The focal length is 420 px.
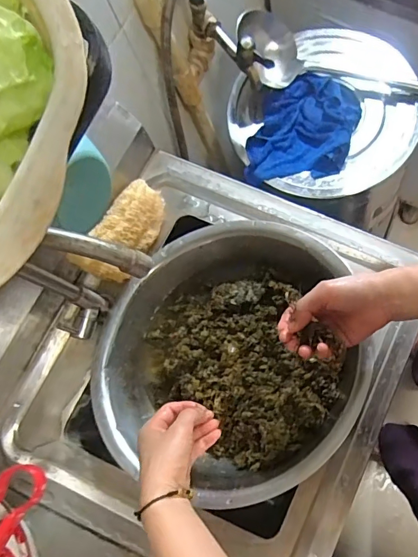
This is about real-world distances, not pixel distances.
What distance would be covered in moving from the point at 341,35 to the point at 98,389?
2.271ft

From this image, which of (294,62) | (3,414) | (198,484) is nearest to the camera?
(198,484)

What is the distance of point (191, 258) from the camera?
630 mm

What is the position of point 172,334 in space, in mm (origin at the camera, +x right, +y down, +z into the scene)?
(-43, 86, 629)

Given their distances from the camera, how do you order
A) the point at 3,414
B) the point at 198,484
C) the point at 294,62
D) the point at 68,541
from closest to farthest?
1. the point at 198,484
2. the point at 68,541
3. the point at 3,414
4. the point at 294,62

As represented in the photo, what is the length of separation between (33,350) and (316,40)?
2.211 feet

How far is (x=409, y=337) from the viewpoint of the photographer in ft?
1.66

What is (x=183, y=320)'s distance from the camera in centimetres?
63.3

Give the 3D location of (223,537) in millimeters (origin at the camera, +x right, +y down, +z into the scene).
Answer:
(21, 315, 489)

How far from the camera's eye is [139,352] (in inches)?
24.60

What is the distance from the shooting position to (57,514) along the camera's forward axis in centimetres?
54.2

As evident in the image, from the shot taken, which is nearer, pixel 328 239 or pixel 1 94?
pixel 1 94

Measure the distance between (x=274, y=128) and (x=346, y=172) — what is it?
137 millimetres

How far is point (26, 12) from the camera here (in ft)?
0.86

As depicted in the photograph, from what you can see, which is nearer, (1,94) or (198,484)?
(1,94)

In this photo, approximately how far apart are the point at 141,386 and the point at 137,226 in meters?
0.22

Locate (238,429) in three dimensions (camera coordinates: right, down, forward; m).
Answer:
(0.043, 0.197, 0.527)

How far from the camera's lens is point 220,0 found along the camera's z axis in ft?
2.90

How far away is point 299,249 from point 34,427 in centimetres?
41.7

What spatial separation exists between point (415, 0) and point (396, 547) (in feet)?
4.22

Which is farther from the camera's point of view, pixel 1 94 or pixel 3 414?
pixel 3 414

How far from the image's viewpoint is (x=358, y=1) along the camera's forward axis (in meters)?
0.76

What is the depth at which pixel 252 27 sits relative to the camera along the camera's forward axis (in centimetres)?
72.4
